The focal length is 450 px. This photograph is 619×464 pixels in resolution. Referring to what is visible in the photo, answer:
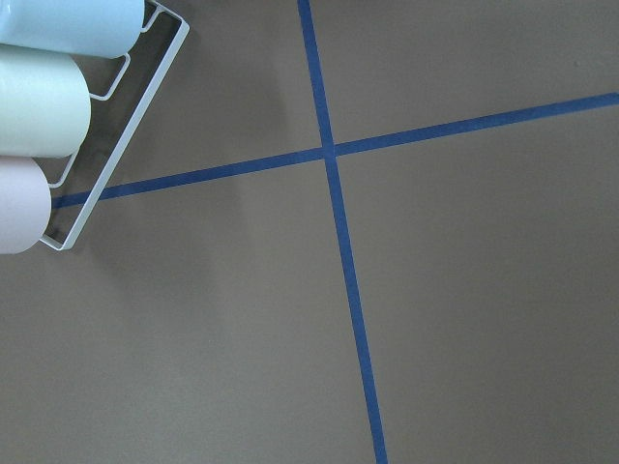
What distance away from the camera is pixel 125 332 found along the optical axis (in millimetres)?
409

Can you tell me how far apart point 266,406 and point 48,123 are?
0.284m

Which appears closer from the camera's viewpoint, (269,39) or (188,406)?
(269,39)

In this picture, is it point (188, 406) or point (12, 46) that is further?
point (188, 406)

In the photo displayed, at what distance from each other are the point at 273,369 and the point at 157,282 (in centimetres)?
13.0

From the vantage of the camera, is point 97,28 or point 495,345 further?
point 495,345

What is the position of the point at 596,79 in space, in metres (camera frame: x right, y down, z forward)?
(0.230, -0.124, 0.359)

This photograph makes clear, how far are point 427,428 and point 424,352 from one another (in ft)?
0.223

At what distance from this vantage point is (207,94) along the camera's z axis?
387 millimetres

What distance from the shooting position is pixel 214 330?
15.82 inches

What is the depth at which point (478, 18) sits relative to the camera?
364 mm

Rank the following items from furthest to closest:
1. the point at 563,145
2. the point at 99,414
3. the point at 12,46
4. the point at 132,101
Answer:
1. the point at 99,414
2. the point at 132,101
3. the point at 563,145
4. the point at 12,46

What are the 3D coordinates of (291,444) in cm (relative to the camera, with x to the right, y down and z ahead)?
(-1.6, 18.8, 40.3)

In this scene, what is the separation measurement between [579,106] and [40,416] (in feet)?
1.804

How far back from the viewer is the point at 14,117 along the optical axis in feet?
0.898

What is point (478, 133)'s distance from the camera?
0.370 meters

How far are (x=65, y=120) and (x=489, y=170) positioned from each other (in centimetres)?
32.0

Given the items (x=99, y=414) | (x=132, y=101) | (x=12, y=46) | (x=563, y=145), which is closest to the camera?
(x=12, y=46)

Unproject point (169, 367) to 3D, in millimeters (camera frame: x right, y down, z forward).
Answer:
(-127, 121, 408)

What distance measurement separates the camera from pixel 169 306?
40.4 centimetres

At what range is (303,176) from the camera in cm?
38.5

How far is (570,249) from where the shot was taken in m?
0.370

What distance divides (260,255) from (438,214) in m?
0.156
